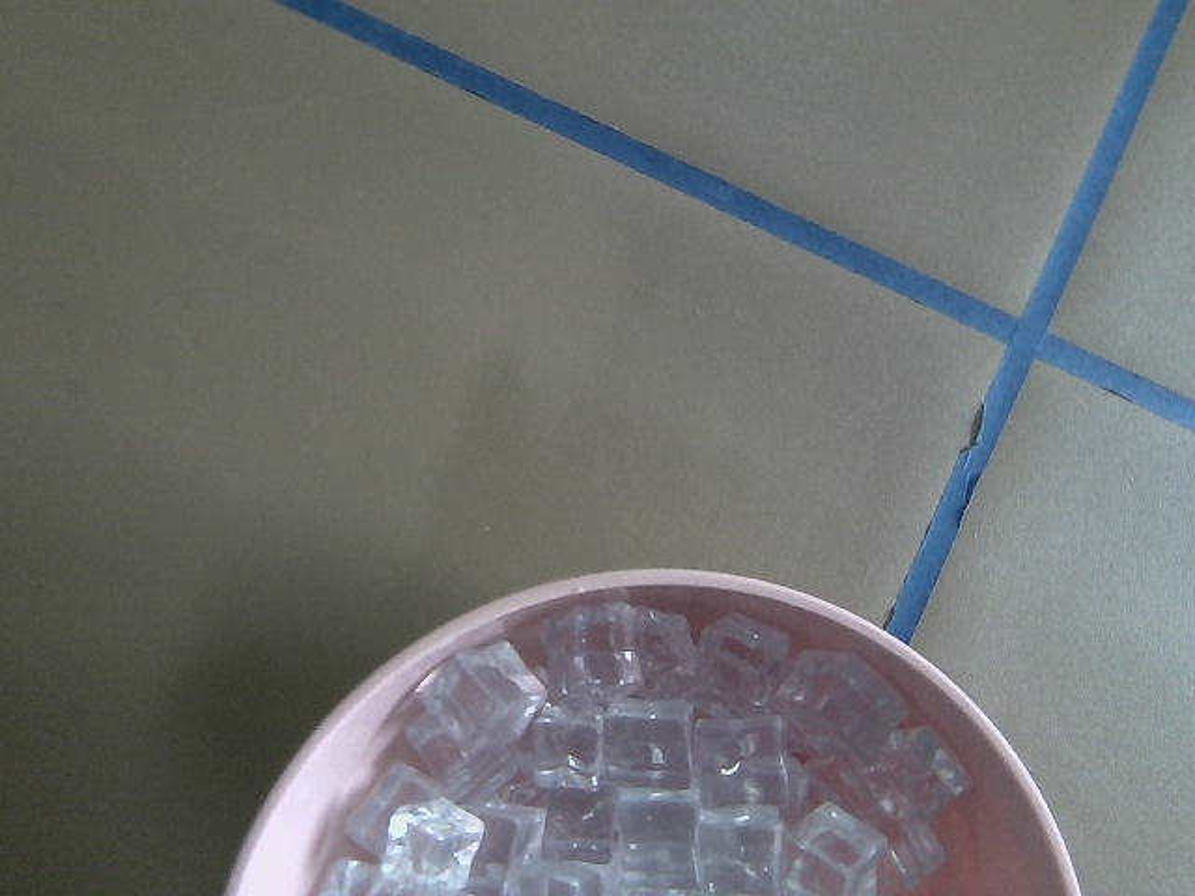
If a caption for this image read 'the blue tape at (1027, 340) is on the right, the ice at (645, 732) is on the left', would the caption contain an error?
Options: no | yes
no
Which way would a fan aimed from the ice at the blue tape push the air, right or left as seen by the camera?
Options: right | left
right
